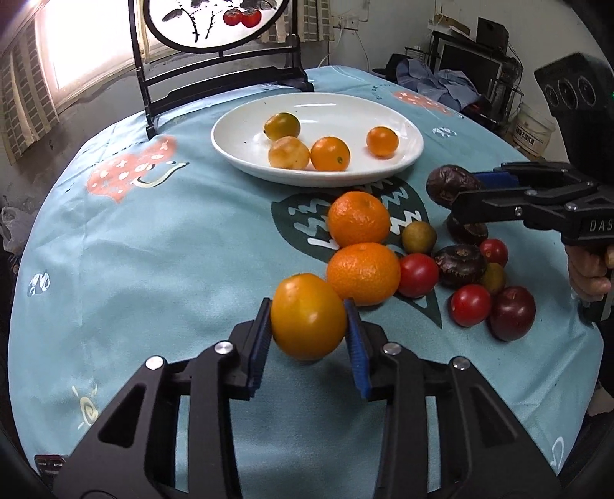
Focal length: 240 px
Could you check if the yellow-orange fruit near (308, 316) is closer to the camera than 150 millimetres?
A) Yes
B) No
Answer: A
What is the Euclidean distance between the yellow-orange fruit near (308, 316) and the light blue patterned cloth near (154, 250)?
A) 151 millimetres
B) 98 millimetres
Answer: A
Need depth of the spot at pixel (298, 195) from the camera.
A) 212 millimetres
B) 99 millimetres
Answer: A
Is the distance from the camera to the white plate near (399, 127) smaller than the distance from the camera to the light blue patterned cloth near (154, 250)?
A) Yes
B) No
Answer: B
